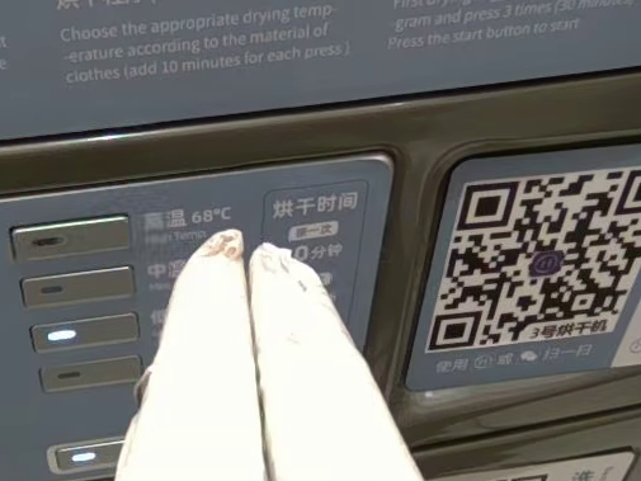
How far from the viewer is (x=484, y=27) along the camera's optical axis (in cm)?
23.1

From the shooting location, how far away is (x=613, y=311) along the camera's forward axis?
32.0 centimetres

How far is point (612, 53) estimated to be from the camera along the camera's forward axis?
25.0cm

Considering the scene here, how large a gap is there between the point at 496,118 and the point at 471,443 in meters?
0.15

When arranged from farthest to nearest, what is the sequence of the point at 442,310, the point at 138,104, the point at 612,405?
the point at 612,405 → the point at 442,310 → the point at 138,104

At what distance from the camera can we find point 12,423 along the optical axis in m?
0.27

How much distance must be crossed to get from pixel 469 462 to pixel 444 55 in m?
0.19

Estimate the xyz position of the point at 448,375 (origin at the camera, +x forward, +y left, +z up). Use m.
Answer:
(0.315, -0.046, -0.050)

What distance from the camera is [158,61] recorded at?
0.682ft

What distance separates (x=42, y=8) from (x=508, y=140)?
13.7 cm

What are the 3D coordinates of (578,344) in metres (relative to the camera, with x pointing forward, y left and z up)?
(0.325, -0.094, -0.039)

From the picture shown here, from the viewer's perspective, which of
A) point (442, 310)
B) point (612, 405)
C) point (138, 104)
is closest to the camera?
point (138, 104)

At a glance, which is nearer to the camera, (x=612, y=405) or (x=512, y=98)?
(x=512, y=98)

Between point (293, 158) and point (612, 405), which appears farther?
point (612, 405)

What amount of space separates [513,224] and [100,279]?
0.430 ft

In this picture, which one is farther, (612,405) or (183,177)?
(612,405)

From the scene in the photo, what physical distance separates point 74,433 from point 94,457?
0.02 m

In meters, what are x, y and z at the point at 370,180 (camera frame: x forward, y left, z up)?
(0.248, -0.013, 0.017)

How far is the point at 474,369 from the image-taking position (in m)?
0.32

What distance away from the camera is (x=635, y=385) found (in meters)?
0.35

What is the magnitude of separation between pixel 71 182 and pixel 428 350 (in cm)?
14.5

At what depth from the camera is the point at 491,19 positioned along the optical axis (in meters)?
0.23

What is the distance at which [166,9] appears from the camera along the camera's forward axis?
202mm
